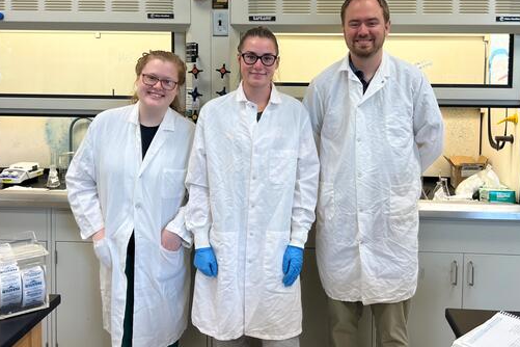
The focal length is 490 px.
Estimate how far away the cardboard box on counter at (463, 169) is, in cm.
267.6
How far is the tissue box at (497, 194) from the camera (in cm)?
245.1
